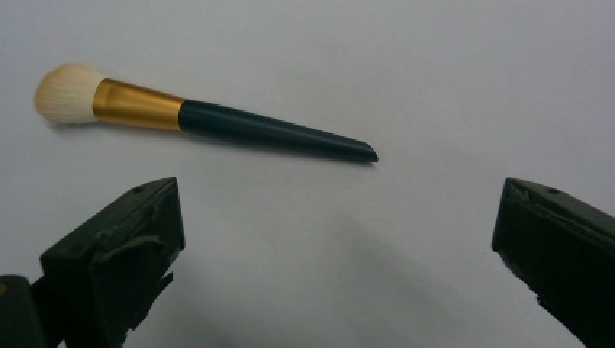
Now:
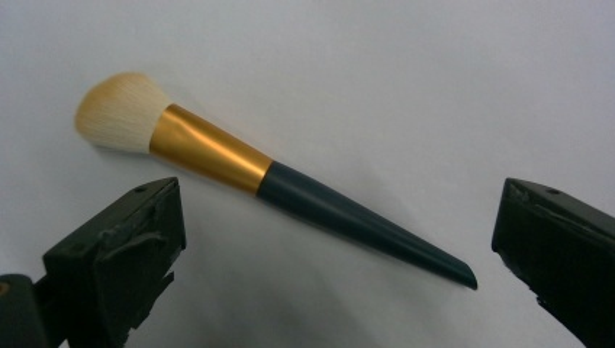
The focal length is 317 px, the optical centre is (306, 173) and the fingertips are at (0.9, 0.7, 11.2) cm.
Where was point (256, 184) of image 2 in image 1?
[176, 116]
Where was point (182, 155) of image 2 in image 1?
[120, 111]
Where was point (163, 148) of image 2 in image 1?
[104, 109]
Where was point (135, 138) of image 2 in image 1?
[81, 109]
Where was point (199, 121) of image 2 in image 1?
[127, 84]
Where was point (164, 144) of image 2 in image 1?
[105, 106]
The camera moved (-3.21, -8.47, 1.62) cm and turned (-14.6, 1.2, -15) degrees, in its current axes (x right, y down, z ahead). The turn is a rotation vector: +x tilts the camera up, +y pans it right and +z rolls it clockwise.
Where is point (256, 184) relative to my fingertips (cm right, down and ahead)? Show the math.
Same point in image 1: (176, 116)
Lens distortion: small
Corrected for the turn = (176, 116) rotated by (14.6, -1.2, 15) degrees = (187, -11)
Disparity in y = -11 - 184 = -195 px
Pixels from centre = -11 - 173 = -184 px
Depth = (focal length * move down - pixels from centre * move ahead) / disparity = (317 * (-8.47) - (-184) * 1.62) / (-195) = (-2684.99 - (-298.08)) / (-195) = -2386.91 / (-195) = 12.2 cm
Right of the camera = (x - centre x) * depth / focal length = (256 - 306) * 12.2 / 317 = -1.9 cm
Down from the camera = (y - centre y) * depth / focal length = (184 - 173) * 12.2 / 317 = 0.4 cm
Offset = (right, down, depth) - fingertips = (-1.9, 0.4, 12.2) - (0.9, 0.7, 11.2) = (-2.8, -0.3, 1.0) cm
If I closed now, would that point be between the fingertips? maybe
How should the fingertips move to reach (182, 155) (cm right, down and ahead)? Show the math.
Same point in image 1: (120, 111)
Lens distortion: small
Corrected for the turn = (120, 111) rotated by (14.6, -1.2, 15) degrees = (126, -35)
Disparity in y = -35 - 155 = -190 px
Pixels from centre = -35 - 173 = -208 px
Depth = (focal length * move down - pixels from centre * move ahead) / disparity = (317 * (-8.47) - (-208) * 1.62) / (-190) = (-2684.99 - (-336.96)) / (-190) = -2348.03 / (-190) = 12.4 cm
Right of the camera = (x - centre x) * depth / focal length = (182 - 306) * 12.4 / 317 = -4.9 cm
Down from the camera = (y - centre y) * depth / focal length = (155 - 173) * 12.4 / 317 = -0.7 cm
Offset = (right, down, depth) - fingertips = (-4.9, -0.7, 12.4) - (0.9, 0.7, 11.2) = (-5.8, -1.4, 1.2) cm
If I closed now, would that point be between the fingertips? no
